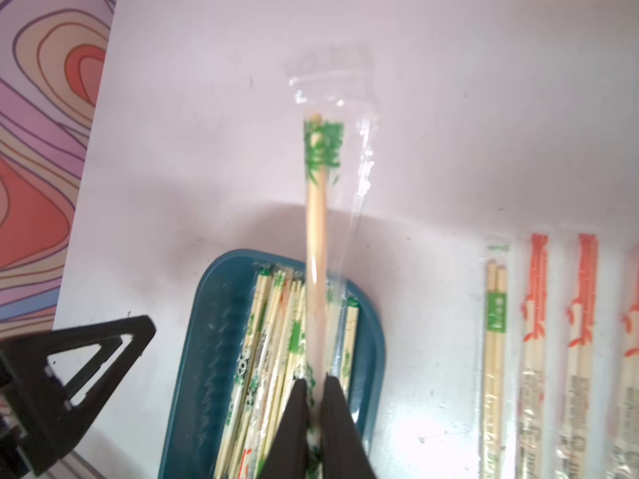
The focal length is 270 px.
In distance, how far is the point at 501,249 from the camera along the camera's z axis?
205mm

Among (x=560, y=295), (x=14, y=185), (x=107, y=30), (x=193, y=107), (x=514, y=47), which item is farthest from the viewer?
(x=107, y=30)

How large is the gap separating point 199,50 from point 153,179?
171mm

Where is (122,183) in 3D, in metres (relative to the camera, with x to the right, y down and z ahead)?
(-0.281, -0.075, 0.386)

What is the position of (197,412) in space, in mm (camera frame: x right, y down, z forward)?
(-111, 147, 246)

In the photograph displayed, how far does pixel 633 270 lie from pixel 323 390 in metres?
0.226

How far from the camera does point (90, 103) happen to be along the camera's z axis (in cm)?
45.6

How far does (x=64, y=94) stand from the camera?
1.409ft

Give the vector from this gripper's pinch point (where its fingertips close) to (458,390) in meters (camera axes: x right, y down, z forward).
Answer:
(0.105, 0.057, 0.109)

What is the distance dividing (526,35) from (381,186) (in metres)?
0.158

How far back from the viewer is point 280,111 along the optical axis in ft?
0.974

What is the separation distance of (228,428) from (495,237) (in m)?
0.280

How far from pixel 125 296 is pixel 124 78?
0.307m

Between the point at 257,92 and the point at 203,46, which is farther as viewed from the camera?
the point at 203,46

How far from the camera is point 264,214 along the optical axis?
0.289 meters

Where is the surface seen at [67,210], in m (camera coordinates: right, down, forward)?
(-0.420, -0.045, 0.451)

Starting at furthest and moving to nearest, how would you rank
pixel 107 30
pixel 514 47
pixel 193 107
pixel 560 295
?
pixel 107 30 > pixel 193 107 > pixel 514 47 > pixel 560 295

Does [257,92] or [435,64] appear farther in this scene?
[257,92]

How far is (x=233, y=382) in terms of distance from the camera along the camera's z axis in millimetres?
266

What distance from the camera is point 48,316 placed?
1.487ft

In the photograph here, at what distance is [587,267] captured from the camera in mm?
183

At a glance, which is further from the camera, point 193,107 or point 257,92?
point 193,107

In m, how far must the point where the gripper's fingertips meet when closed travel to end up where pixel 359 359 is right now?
0.145

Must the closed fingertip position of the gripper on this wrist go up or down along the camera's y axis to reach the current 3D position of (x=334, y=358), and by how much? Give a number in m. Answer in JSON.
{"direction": "down", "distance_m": 0.046}

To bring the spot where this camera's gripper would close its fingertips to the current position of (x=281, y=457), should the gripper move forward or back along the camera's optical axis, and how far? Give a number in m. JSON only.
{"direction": "back", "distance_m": 0.034}

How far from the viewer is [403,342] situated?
0.725 ft

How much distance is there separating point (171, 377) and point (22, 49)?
0.480m
